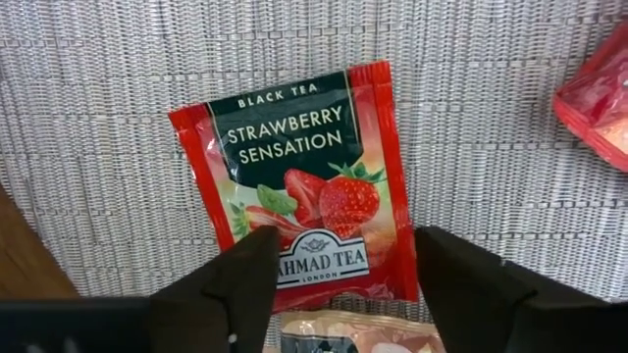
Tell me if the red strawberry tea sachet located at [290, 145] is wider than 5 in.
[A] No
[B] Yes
A
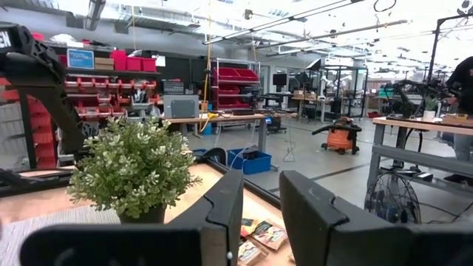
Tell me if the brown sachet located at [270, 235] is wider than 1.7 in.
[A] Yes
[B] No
A
